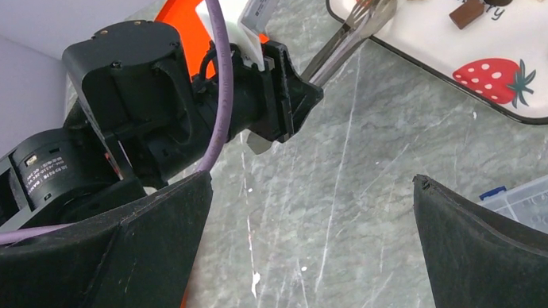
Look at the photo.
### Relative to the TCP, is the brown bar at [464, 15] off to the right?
Yes.

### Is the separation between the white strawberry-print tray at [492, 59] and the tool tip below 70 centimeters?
Yes.

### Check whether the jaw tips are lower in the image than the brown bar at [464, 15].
Yes.

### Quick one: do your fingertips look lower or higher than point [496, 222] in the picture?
In the picture, the fingertips appear higher than point [496, 222].

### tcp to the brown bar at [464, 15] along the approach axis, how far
29.6 centimeters or so.

